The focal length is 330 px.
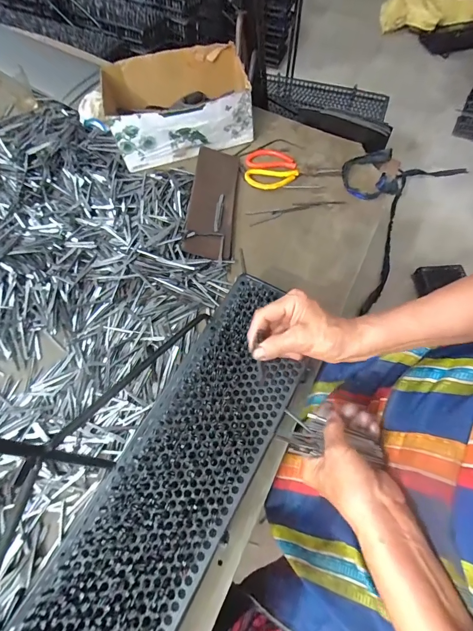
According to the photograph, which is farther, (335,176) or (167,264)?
(335,176)

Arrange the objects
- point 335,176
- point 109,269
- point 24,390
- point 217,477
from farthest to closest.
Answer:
1. point 335,176
2. point 109,269
3. point 24,390
4. point 217,477

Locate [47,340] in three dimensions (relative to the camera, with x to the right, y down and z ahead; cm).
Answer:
(-30.1, 4.0, 53.4)

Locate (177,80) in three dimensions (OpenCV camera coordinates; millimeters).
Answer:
(-129, -518, 738)

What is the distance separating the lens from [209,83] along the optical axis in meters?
0.753

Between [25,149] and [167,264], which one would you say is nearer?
[167,264]

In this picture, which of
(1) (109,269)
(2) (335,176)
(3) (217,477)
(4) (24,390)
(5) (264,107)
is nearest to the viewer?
(3) (217,477)

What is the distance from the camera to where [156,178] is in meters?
0.680

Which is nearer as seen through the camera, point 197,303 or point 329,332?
point 329,332

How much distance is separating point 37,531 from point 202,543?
0.222 meters

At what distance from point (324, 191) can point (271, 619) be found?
2.170 feet

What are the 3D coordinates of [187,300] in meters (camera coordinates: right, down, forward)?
(-0.081, -0.024, 0.551)

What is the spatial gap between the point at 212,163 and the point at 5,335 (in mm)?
491

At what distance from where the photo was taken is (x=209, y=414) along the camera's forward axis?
408 mm

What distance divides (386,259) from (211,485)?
0.991 metres

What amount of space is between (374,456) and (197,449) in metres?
0.195

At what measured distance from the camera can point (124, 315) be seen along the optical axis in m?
0.547

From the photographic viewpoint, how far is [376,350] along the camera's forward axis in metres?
0.348

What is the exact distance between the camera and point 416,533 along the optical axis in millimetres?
282

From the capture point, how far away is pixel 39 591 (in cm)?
33.3

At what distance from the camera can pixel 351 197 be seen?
63.8cm

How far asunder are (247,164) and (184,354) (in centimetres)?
43.3

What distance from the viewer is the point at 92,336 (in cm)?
53.5
